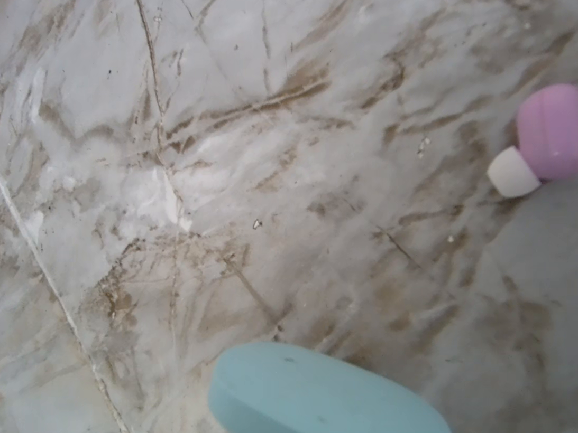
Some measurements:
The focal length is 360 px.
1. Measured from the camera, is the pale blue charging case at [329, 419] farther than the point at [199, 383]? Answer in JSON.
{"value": false}
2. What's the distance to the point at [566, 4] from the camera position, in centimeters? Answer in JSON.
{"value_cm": 9.8}
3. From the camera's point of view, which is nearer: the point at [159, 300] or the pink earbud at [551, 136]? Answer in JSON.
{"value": "pink earbud at [551, 136]"}
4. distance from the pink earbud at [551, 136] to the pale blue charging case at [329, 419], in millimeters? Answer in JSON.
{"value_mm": 80}
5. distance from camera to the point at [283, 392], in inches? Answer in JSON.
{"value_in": 3.1}
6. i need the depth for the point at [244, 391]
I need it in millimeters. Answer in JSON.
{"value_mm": 79}
